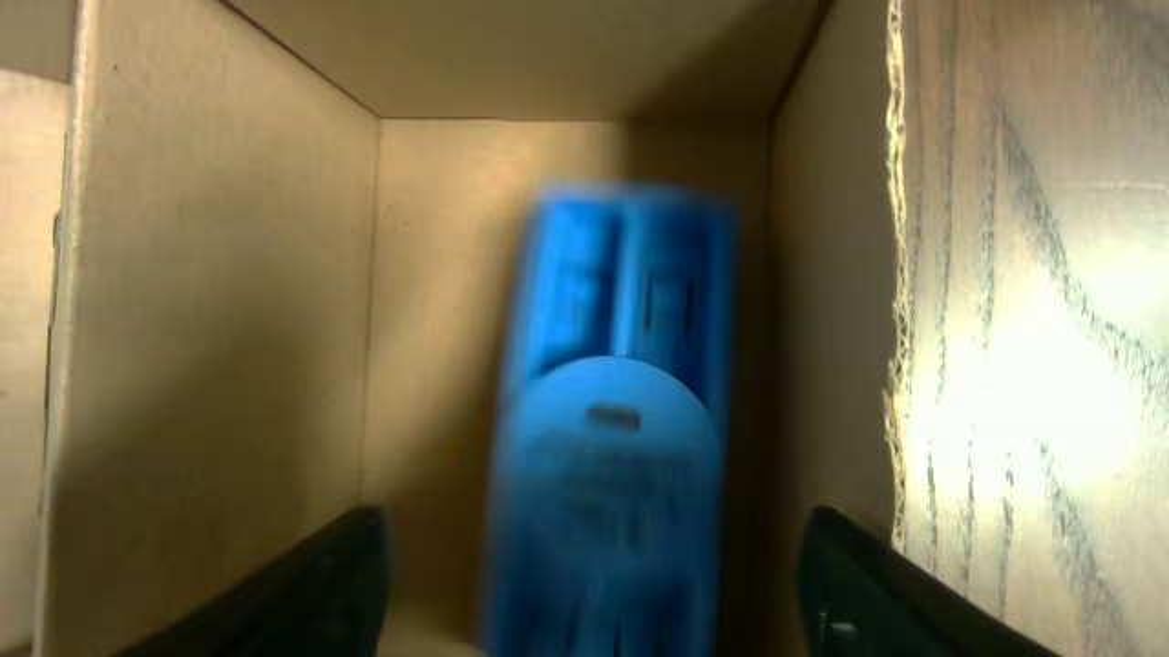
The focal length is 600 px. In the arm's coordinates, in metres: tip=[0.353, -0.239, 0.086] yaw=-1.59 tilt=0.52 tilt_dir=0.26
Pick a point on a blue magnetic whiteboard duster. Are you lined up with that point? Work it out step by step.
Blue magnetic whiteboard duster: pixel (610, 431)
Going straight down, the gripper lands at: (612, 483)
Offset right in the picture ≈ 0.000 m
Offset up in the picture ≈ 0.012 m
Picture right, in the arm's axes = (cos(yaw), sin(yaw)) = (cos(-1.59), sin(-1.59)) = (-0.019, -1.000)
Picture up, in the arm's axes = (-sin(yaw), cos(yaw)) = (1.000, -0.019)
Move = offset right × picture right + offset up × picture up = 0.000 × (-0.019, -1.000) + 0.012 × (1.000, -0.019) = (0.012, 0.000) m
Target = tip + move = (0.353, -0.239) + (0.012, 0.000) = (0.365, -0.239) m
Distance to move = √(0.012² + 0.000²) = 0.012 m
Lined up (within 0.02 m)? 0.012 < 0.02, so yes
